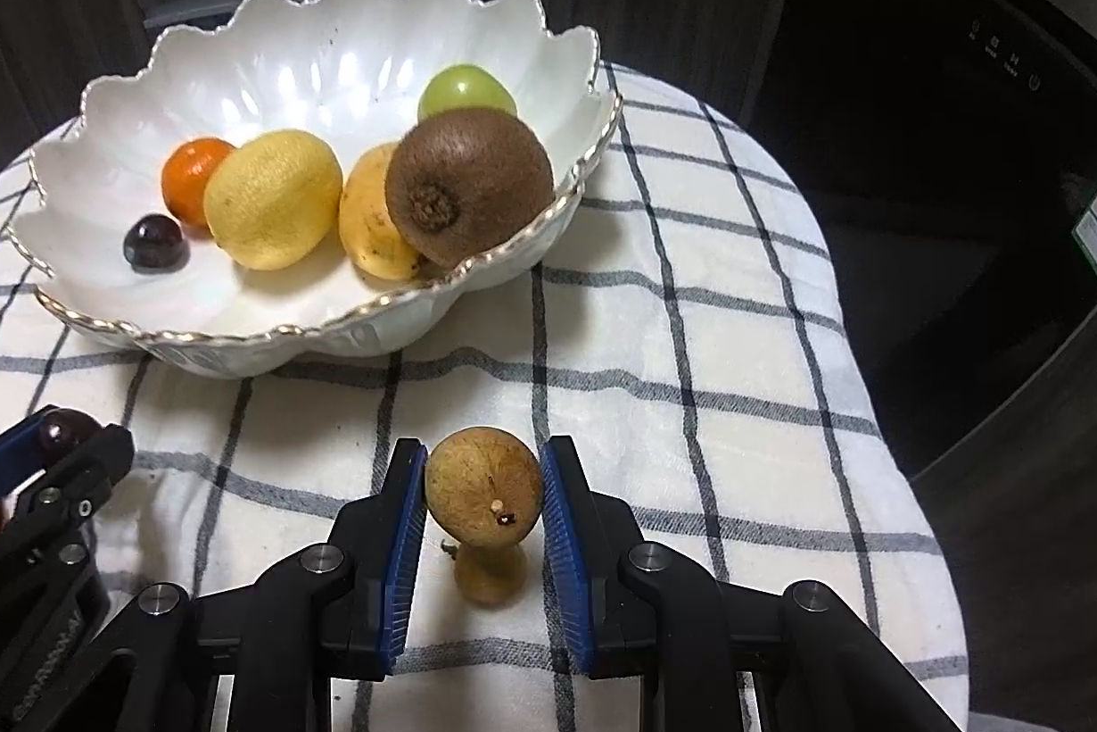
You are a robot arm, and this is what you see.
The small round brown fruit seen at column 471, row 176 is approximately 54 mm in width.
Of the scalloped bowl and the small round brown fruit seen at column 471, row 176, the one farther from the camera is the scalloped bowl.
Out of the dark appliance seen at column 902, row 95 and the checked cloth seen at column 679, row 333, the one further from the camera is the dark appliance.
